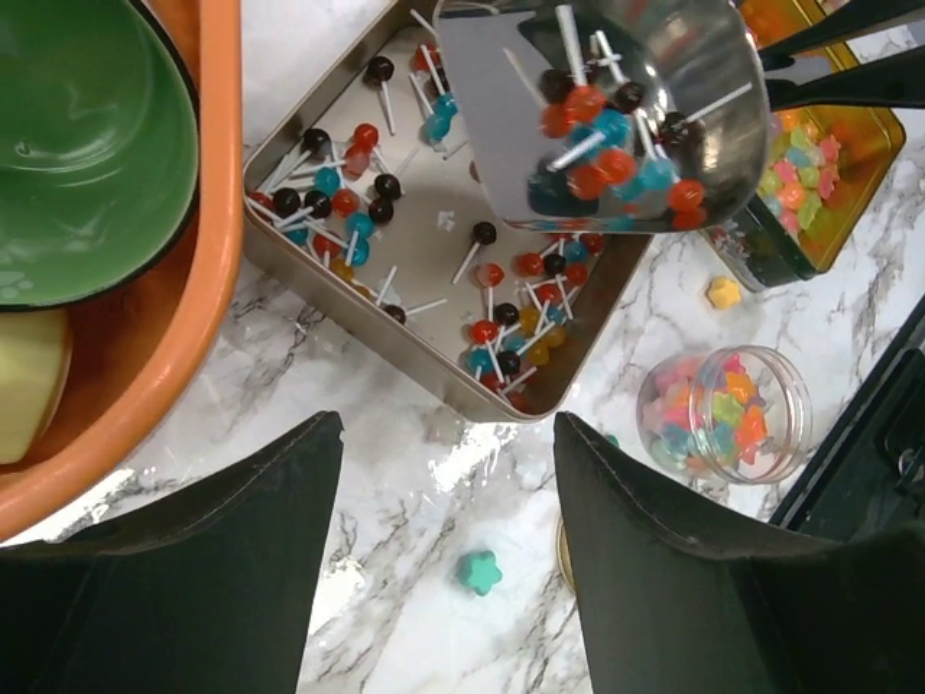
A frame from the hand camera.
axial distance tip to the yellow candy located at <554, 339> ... 5.4 in
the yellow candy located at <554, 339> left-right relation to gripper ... Right
